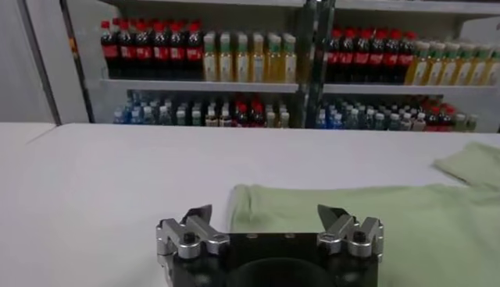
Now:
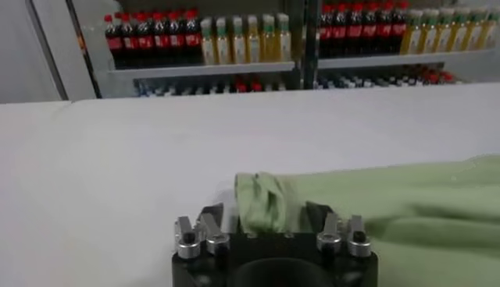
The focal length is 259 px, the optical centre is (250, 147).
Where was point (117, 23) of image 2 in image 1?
[114, 30]
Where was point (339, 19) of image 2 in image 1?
[346, 45]
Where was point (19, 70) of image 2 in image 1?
[3, 68]
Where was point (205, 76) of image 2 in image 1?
[205, 92]
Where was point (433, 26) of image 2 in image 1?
[438, 59]
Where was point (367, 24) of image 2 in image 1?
[374, 52]
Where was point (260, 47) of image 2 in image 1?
[264, 66]
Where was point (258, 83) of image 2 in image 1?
[258, 102]
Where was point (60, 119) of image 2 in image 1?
[39, 149]
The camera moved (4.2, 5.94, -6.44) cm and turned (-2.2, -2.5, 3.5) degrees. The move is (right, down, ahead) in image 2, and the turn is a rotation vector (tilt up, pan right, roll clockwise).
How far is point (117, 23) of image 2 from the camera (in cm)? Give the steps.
In image 1: (114, 30)
Lens distortion: small
Corrected for the turn = (114, 30) rotated by (2.2, 2.5, -3.5) degrees = (119, 29)
Disparity in y = 29 - 23 = 6 px, too small to triangulate
Depth by eye ≈ 116.4 cm
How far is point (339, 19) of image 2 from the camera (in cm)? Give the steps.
In image 1: (346, 45)
Lens distortion: small
Corrected for the turn = (346, 45) rotated by (2.2, 2.5, -3.5) degrees = (354, 25)
Disparity in x = 354 - 339 = 15 px
Pixels from centre = 354 - 250 = 104 px
Depth = (focal length · move right - pixels from centre · move ahead) / disparity = (259 · 4.2 - 104 · (-6.44)) / 15 = (1087.8 - (-669.76)) / 15 = 1757.56 / 15 = 117.2 cm
